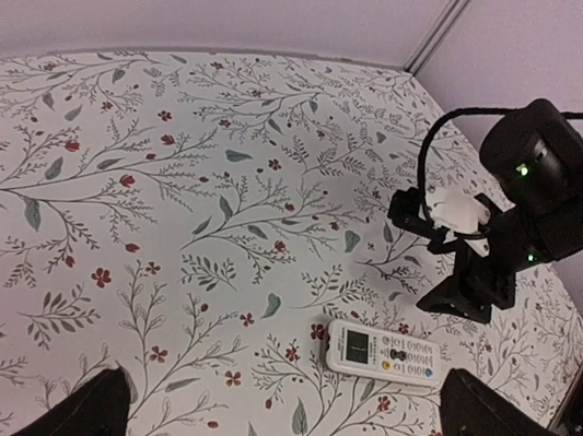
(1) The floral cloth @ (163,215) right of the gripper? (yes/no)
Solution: No
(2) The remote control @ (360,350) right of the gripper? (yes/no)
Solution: Yes
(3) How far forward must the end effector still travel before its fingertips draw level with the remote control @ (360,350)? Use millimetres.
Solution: 166 millimetres from the fingertips.
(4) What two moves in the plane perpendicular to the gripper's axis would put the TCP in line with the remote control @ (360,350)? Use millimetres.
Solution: It's 67 millimetres right and 160 millimetres down.
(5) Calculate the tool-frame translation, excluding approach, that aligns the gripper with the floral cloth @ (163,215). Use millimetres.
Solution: You'd move 114 millimetres left and 65 millimetres down.
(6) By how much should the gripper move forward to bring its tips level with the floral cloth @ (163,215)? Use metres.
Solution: Something like 0.242 metres.
